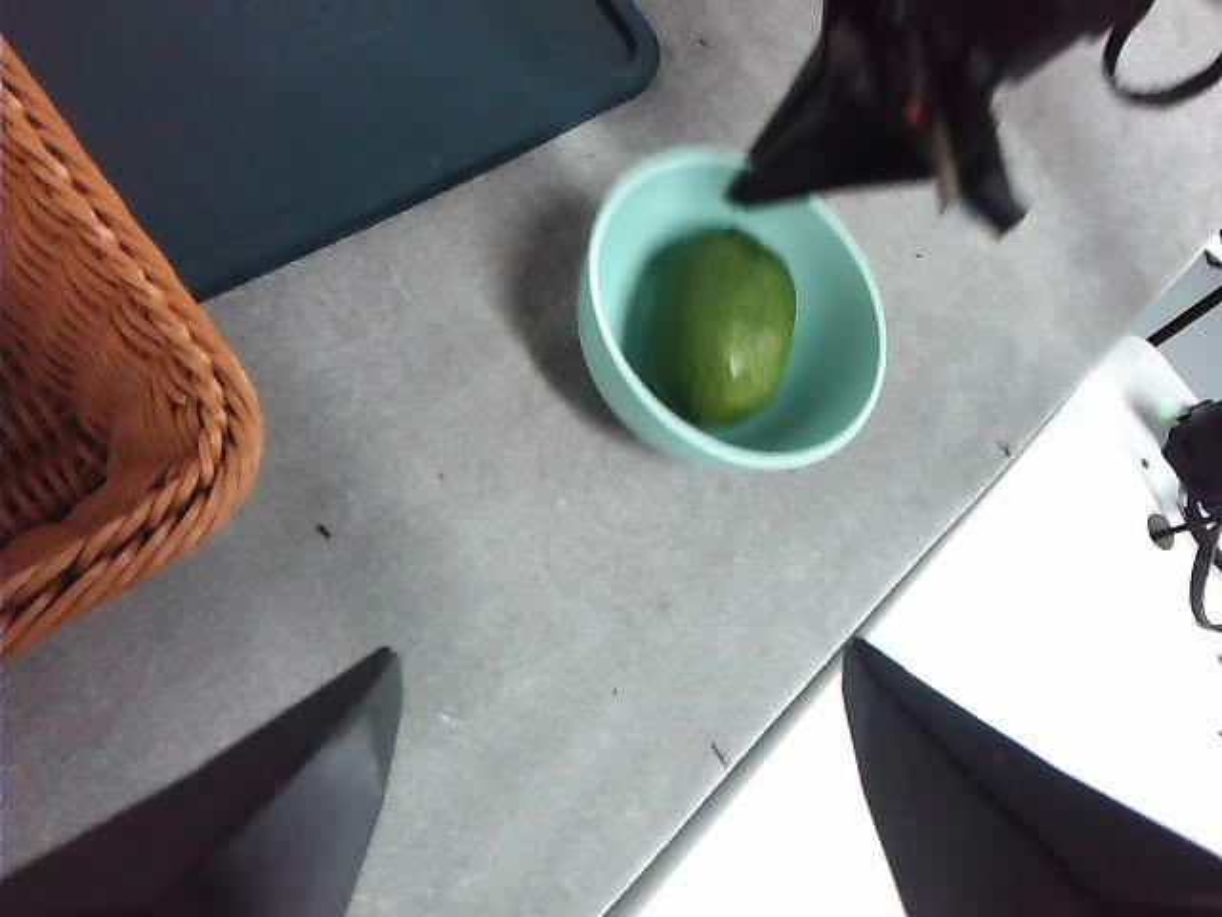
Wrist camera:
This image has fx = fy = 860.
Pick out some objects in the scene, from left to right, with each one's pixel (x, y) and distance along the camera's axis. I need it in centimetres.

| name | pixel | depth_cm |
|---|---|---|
| brown wicker basket | [130, 430] | 24.2 |
| dark gray tray | [245, 138] | 30.9 |
| green avocado | [724, 304] | 32.0 |
| mint green bowl | [829, 390] | 34.5 |

